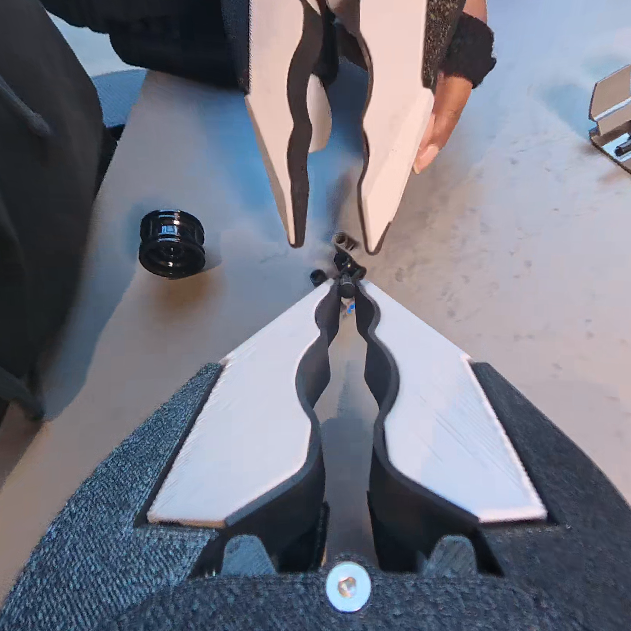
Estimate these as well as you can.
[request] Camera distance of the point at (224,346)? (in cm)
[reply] The point at (224,346) sits about 20.0 centimetres away.
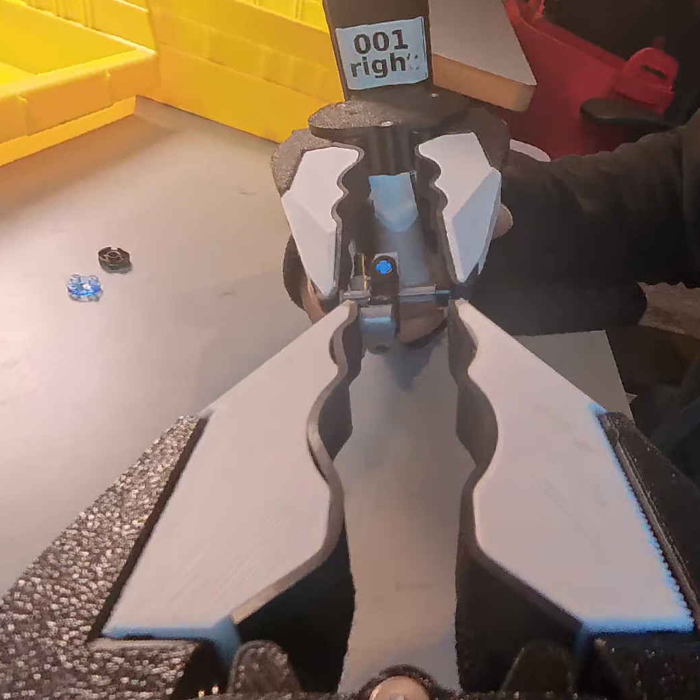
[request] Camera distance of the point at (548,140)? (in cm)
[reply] The point at (548,140) sits about 100.5 centimetres away.
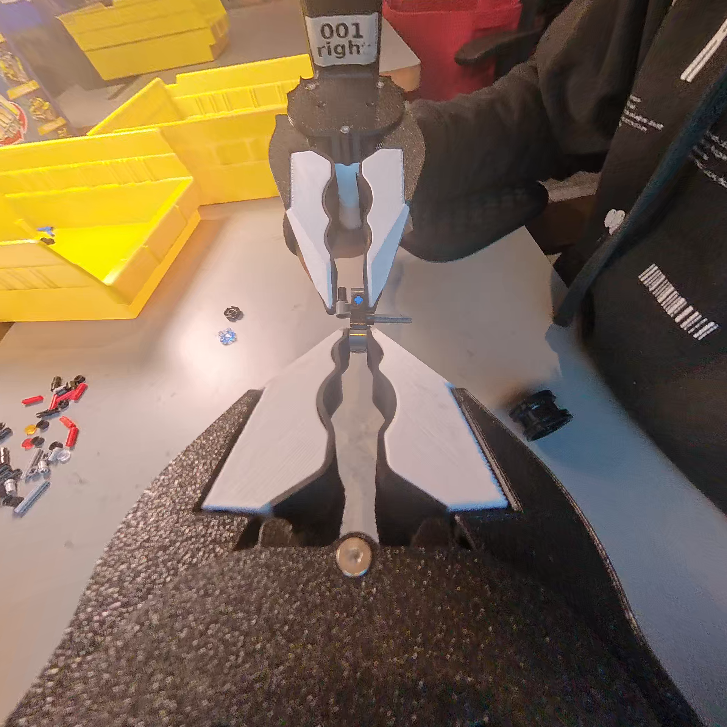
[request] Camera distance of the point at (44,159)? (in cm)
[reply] The point at (44,159) sits about 38.0 centimetres away.
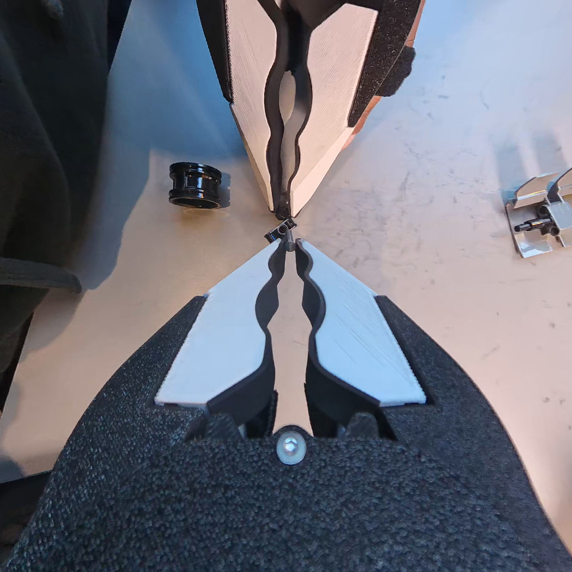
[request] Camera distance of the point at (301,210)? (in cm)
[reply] The point at (301,210) sits about 17.5 centimetres away.
